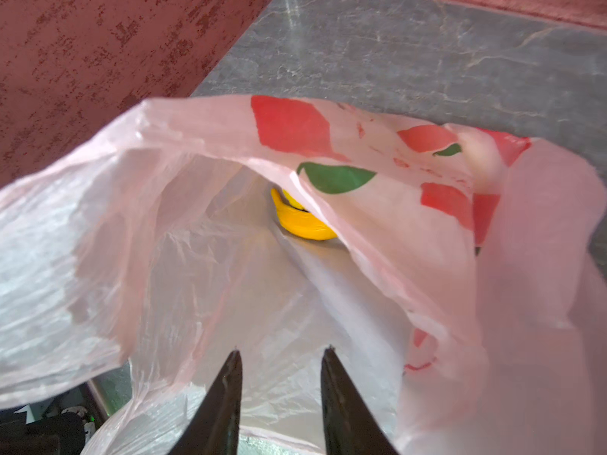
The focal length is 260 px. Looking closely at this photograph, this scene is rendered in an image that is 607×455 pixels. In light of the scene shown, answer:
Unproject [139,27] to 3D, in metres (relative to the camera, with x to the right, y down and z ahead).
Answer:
(-0.268, -0.304, 0.382)

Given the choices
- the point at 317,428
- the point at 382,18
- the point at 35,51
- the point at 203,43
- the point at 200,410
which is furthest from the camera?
the point at 203,43

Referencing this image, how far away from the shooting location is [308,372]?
0.270 metres

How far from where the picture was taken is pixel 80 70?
0.349 meters

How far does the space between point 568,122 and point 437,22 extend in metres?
0.217

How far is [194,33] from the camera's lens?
0.458m

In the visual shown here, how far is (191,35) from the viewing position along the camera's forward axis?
45.7 centimetres

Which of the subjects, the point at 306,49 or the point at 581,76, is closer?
the point at 581,76

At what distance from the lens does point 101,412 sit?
0.298 m

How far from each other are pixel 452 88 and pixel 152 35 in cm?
47.5

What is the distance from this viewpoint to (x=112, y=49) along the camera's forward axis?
1.207ft

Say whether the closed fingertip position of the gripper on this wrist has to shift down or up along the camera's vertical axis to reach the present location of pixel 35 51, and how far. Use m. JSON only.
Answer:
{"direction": "up", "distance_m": 0.269}

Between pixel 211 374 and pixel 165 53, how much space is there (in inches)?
19.65

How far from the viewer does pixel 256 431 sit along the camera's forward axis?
25.9 cm

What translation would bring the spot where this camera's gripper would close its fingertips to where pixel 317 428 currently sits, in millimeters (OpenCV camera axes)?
(23, 134, 161)

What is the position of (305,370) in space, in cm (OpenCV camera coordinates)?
(0.0, 13.8, 27.1)

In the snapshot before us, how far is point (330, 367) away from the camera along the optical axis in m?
0.084

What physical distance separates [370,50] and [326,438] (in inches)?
18.21

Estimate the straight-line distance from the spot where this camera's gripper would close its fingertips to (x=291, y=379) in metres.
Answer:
0.200

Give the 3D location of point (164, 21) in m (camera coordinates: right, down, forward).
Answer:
(-0.239, -0.333, 0.409)

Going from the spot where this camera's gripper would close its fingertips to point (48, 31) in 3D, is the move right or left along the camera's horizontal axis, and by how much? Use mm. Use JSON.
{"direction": "left", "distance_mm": 331}

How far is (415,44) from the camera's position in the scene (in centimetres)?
39.2

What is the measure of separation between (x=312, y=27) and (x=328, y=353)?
51.3cm

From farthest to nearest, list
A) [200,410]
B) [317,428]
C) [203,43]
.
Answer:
[203,43], [317,428], [200,410]

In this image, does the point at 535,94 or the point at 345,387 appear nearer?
the point at 345,387

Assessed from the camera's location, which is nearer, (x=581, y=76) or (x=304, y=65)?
(x=581, y=76)

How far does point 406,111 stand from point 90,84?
48.0 cm
